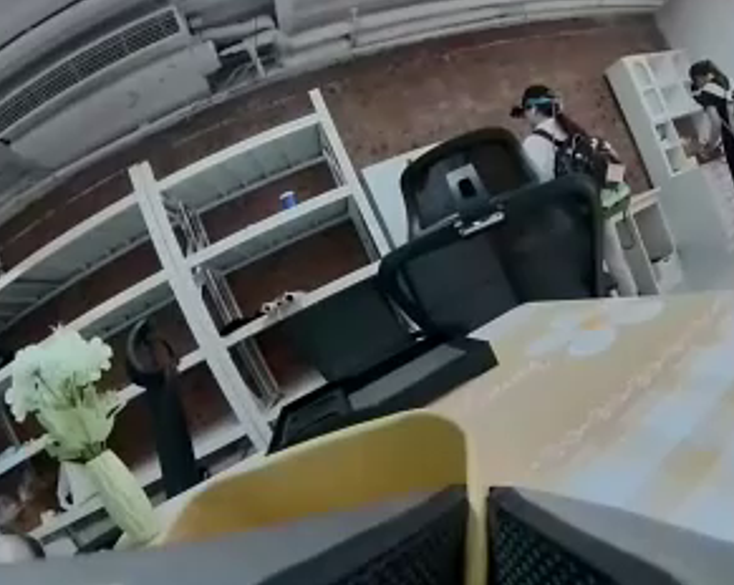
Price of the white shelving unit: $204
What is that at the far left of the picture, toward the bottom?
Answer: It's a bunch of pale flowers in a light-colored vase.
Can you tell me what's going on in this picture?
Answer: It's a tilted view over a table in a room with a brick wall, white shelves, black mesh chairs, pale flowers in a vase, and two people in the background.
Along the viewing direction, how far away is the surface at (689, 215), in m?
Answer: 2.34 m.
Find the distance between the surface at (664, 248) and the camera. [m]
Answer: 2.17 m.
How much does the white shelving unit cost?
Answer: The white shelving unit costs $204.
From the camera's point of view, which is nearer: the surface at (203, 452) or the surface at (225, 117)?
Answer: The surface at (203, 452).
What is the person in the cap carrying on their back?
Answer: A dark backpack
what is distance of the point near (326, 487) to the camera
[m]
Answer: 0.17 m.
